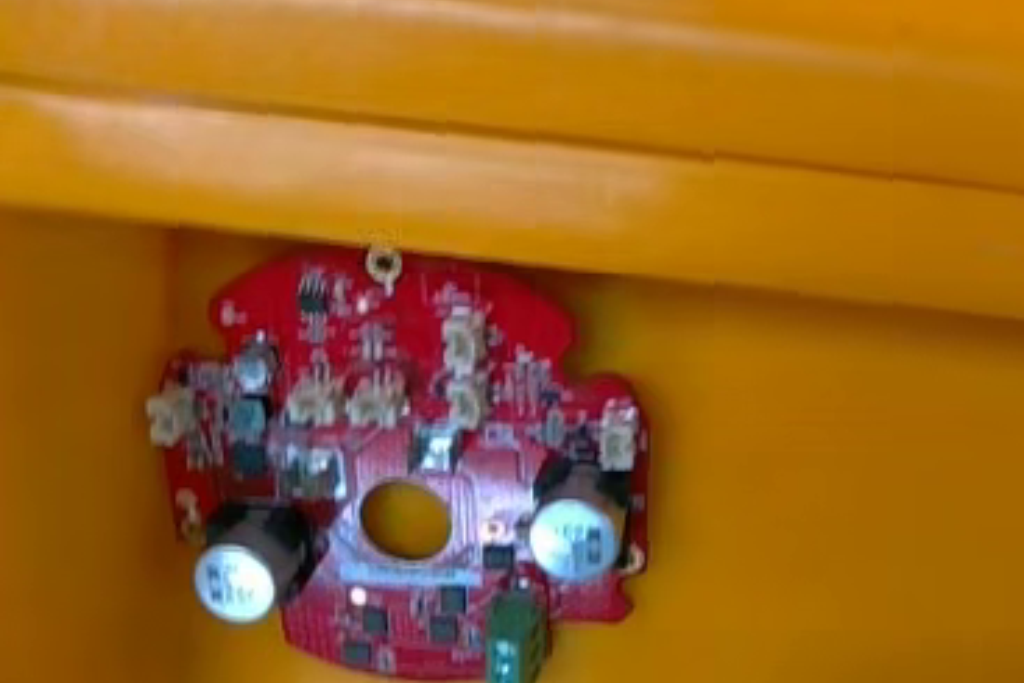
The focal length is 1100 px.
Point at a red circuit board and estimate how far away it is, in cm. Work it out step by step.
Position in the image: (355, 374)
Edge pixels: (166, 464), (645, 464)
Apparent size = 645 - 166 = 479 px
Actual size: about 9.2 cm
Distance = focal length * actual size / apparent size = 1100 * 9.2 / 479 = 21.1 cm
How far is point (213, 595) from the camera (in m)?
0.199
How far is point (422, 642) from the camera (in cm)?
21.9
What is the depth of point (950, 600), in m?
0.209
